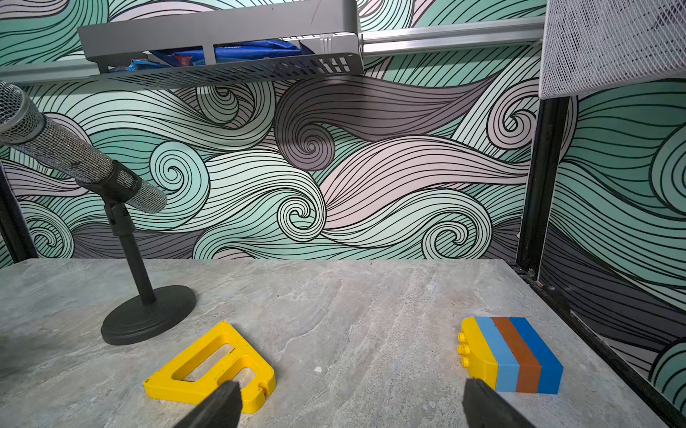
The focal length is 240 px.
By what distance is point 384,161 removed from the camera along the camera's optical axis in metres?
0.49

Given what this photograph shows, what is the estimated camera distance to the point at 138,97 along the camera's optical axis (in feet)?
1.64

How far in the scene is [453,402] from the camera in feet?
0.71

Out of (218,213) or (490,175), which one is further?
(218,213)

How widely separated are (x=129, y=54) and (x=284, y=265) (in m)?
0.35

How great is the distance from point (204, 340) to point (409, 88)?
47.9 cm

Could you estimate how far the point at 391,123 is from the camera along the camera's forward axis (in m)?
0.47

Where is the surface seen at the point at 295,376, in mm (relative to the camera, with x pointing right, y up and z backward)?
(-55, -158, -246)

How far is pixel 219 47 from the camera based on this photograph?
0.991 ft

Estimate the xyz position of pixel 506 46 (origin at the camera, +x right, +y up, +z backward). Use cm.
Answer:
(26.5, 25.9, -40.5)

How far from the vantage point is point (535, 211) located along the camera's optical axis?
440mm

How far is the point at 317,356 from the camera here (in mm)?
265

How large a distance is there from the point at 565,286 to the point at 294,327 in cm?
42.4

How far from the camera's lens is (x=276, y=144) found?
19.64 inches

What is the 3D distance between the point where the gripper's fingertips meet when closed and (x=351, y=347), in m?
0.20

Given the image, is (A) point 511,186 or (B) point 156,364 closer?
(B) point 156,364

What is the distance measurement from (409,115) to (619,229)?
336 millimetres

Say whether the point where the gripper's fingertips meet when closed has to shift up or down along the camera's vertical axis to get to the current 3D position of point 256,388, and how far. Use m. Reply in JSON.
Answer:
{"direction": "down", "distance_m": 0.102}

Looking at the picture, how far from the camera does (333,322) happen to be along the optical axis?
306mm

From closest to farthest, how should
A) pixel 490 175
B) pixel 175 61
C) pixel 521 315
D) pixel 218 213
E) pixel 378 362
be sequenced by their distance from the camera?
pixel 378 362
pixel 521 315
pixel 175 61
pixel 490 175
pixel 218 213

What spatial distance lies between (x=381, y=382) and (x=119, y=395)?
262 mm

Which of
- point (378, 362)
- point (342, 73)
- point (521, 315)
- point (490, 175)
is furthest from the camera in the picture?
point (490, 175)

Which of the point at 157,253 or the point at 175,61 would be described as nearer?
the point at 175,61

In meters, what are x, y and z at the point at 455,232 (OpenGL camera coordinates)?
(0.221, -0.041, -0.501)

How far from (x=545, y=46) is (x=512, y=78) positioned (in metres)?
0.11

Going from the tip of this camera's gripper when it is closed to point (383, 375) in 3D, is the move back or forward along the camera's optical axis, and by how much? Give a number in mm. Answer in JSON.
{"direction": "forward", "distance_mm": 147}

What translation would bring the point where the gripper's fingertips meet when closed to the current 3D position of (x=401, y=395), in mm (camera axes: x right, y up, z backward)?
(48, -111, -130)
